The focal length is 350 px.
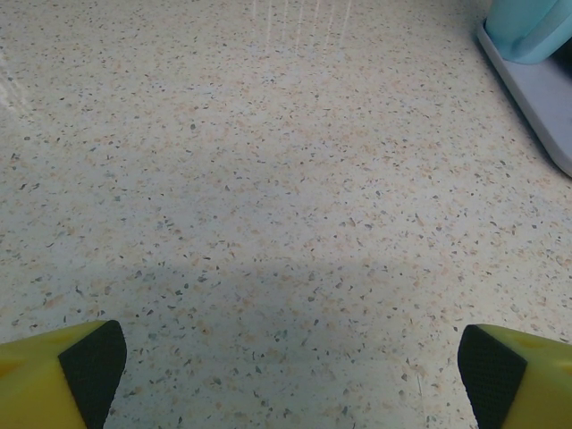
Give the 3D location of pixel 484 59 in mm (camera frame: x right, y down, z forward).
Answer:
(183, -142, 317)

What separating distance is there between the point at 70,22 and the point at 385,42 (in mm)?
277

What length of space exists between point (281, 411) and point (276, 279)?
5.8 centimetres

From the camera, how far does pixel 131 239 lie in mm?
177

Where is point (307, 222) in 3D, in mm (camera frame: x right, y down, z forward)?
(12, 4, 193)

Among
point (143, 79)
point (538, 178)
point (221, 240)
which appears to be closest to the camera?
point (221, 240)

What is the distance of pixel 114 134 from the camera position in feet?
0.721

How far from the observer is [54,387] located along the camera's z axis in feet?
0.229

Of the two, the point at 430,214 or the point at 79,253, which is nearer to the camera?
the point at 79,253

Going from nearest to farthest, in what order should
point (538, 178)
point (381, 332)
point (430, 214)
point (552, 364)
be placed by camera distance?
point (552, 364), point (381, 332), point (430, 214), point (538, 178)

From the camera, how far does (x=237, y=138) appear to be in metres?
0.227

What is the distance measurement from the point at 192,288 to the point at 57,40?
248mm

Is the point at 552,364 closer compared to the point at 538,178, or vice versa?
the point at 552,364

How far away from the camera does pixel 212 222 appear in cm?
18.7

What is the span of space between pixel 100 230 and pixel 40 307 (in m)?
0.044

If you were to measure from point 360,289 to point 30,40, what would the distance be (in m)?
0.311

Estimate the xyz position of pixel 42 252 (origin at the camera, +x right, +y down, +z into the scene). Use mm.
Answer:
(-119, 19, 169)

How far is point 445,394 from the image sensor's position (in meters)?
0.147

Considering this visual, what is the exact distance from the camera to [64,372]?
2.86 inches

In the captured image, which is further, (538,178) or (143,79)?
(143,79)

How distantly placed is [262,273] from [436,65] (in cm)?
25.1

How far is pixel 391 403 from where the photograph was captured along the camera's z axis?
0.143 metres

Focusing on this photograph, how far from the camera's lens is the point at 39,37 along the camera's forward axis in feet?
0.903
